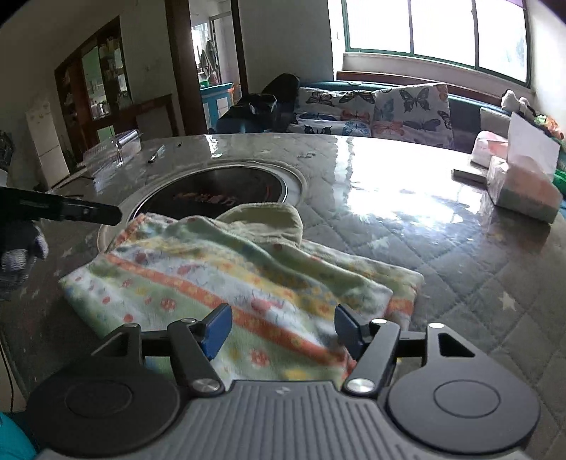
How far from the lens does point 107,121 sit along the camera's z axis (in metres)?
2.256

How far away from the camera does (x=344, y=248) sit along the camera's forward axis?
0.248 m

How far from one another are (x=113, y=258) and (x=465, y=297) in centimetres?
34.4

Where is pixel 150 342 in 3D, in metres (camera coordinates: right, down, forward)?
(-0.048, 0.035, 0.082)

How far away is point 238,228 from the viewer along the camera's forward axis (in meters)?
0.263

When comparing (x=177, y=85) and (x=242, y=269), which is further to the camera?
(x=177, y=85)

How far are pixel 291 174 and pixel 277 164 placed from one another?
55 millimetres

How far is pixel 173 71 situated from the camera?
2141 mm

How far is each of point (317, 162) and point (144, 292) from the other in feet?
1.129

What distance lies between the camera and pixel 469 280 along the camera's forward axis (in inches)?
7.72

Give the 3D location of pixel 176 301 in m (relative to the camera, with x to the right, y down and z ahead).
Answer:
(-0.080, 0.042, 0.184)

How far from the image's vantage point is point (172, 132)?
2560 millimetres

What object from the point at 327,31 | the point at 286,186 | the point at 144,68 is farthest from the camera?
the point at 144,68

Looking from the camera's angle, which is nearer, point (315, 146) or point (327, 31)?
point (315, 146)

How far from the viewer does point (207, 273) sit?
20.7 cm

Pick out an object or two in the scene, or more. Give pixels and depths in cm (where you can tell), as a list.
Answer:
- clear case (113, 149)
- small fleece garment (226, 280): 20.2 cm

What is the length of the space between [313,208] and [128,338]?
0.262 meters

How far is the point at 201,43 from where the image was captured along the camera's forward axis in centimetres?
296.1
